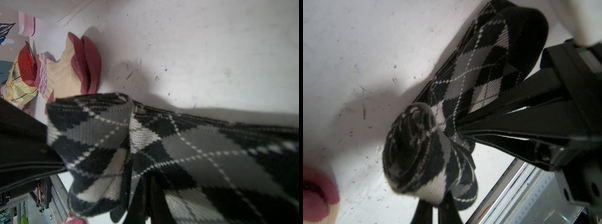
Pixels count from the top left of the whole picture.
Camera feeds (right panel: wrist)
Please give the horizontal and the vertical move that line up the jaws with the black-grey-white argyle sock at pixel (x=475, y=77). (Unit: centimetres) right 3.8 / up 6.0
How far does the camera sit from the black-grey-white argyle sock at pixel (x=475, y=77) in centimetres? 11.4
